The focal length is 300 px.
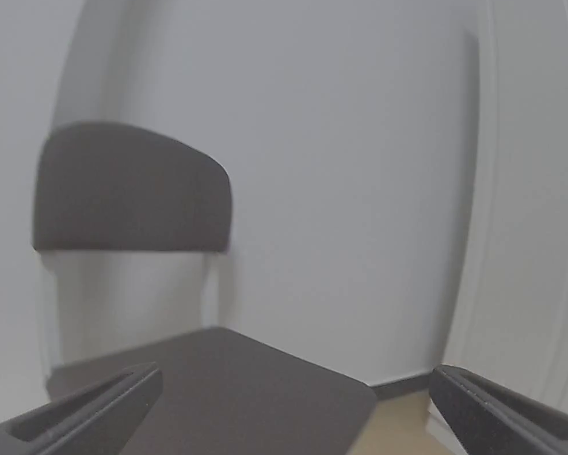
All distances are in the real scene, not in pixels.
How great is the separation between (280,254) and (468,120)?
97.3 centimetres

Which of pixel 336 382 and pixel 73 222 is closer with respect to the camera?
pixel 73 222

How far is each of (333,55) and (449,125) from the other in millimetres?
556

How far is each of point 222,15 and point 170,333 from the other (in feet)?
2.878

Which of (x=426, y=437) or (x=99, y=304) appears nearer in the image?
(x=99, y=304)

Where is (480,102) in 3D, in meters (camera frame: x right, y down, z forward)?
(0.626, -0.399, 0.790)

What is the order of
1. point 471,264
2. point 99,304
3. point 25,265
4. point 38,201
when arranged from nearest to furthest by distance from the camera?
1. point 38,201
2. point 25,265
3. point 99,304
4. point 471,264

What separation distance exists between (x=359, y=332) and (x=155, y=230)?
2.494 feet

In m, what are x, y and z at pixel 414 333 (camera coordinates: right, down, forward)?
(0.504, 0.416, 1.062)

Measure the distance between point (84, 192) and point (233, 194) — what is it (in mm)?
426

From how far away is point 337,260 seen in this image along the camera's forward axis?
903mm

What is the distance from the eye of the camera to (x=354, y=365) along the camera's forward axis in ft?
3.183

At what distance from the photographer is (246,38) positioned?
737mm

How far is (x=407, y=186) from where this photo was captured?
0.978m

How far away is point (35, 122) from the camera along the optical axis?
36.7cm

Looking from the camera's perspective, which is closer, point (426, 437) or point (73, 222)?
point (73, 222)

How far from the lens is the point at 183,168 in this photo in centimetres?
53.5

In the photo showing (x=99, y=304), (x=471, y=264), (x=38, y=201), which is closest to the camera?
(x=38, y=201)

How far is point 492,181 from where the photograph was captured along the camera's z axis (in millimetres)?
759

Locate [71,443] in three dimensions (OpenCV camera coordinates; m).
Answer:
(-0.048, 0.049, 0.049)

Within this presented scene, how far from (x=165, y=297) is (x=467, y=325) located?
0.876 meters

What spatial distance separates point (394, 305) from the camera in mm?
1006

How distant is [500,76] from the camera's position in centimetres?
72.2
